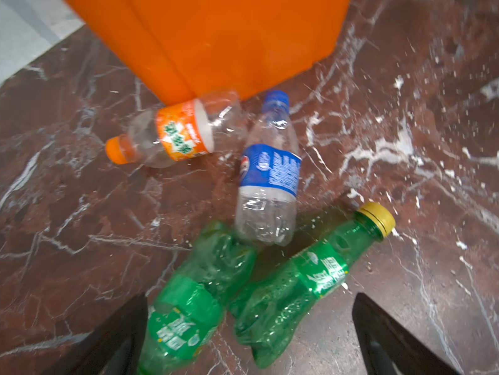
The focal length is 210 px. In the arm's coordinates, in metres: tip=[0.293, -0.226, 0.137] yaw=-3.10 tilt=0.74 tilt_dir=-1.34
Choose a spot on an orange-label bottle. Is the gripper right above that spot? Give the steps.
Orange-label bottle: at (179, 132)
Where the gripper would land: (264, 280)
Error right in the image ≈ -0.083 m
Error up in the image ≈ 0.131 m
Image right, in the arm's axes = (cos(yaw), sin(yaw)) = (cos(-3.10), sin(-3.10)) = (-0.999, -0.042)
Image up, in the arm's axes = (-sin(yaw), cos(yaw)) = (0.042, -0.999)
Move = error right · image right + error up · image up = -0.083 · (-0.999, -0.042) + 0.131 · (0.042, -0.999) = (0.088, -0.127) m
New position = tip + move = (0.293, -0.226) + (0.088, -0.127) = (0.381, -0.353) m
Length of the move = √(0.088² + (-0.127)²) = 0.155 m
Lined up (within 0.02 m)? 0.155 ≥ 0.02, so no
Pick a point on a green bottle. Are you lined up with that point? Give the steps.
Green bottle: at (270, 306)
Where the gripper would land: (264, 280)
Error right in the image ≈ 0.005 m
Error up in the image ≈ -0.016 m
Image right, in the arm's axes = (cos(yaw), sin(yaw)) = (cos(-3.10), sin(-3.10)) = (-0.999, -0.042)
Image up, in the arm's axes = (-sin(yaw), cos(yaw)) = (0.042, -0.999)
Move = error right · image right + error up · image up = 0.005 · (-0.999, -0.042) + (-0.016) · (0.042, -0.999) = (-0.006, 0.016) m
New position = tip + move = (0.293, -0.226) + (-0.006, 0.016) = (0.287, -0.210) m
Length of the move = √((-0.006)² + 0.016²) = 0.017 m
Lined up (within 0.02 m)? 0.017 < 0.02, so yes
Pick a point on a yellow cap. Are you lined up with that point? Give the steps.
Yellow cap: at (372, 210)
Where the gripper would land: (264, 280)
Error right in the image ≈ 0.094 m
Error up in the image ≈ 0.053 m
Image right, in the arm's axes = (cos(yaw), sin(yaw)) = (cos(-3.10), sin(-3.10)) = (-0.999, -0.042)
Image up, in the arm's axes = (-sin(yaw), cos(yaw)) = (0.042, -0.999)
Move = error right · image right + error up · image up = 0.094 · (-0.999, -0.042) + 0.053 · (0.042, -0.999) = (-0.092, -0.057) m
New position = tip + move = (0.293, -0.226) + (-0.092, -0.057) = (0.201, -0.283) m
Length of the move = √((-0.092)² + (-0.057)²) = 0.108 m
Lined up (within 0.02 m)? 0.108 ≥ 0.02, so no
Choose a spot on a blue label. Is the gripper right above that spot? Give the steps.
Blue label: at (270, 167)
Where the gripper would land: (264, 280)
Error right in the image ≈ 0.008 m
Error up in the image ≈ 0.093 m
Image right, in the arm's axes = (cos(yaw), sin(yaw)) = (cos(-3.10), sin(-3.10)) = (-0.999, -0.042)
Image up, in the arm's axes = (-sin(yaw), cos(yaw)) = (0.042, -0.999)
Move = error right · image right + error up · image up = 0.008 · (-0.999, -0.042) + 0.093 · (0.042, -0.999) = (-0.004, -0.093) m
New position = tip + move = (0.293, -0.226) + (-0.004, -0.093) = (0.289, -0.319) m
Length of the move = √((-0.004)² + (-0.093)²) = 0.093 m
Lined up (within 0.02 m)? 0.093 ≥ 0.02, so no
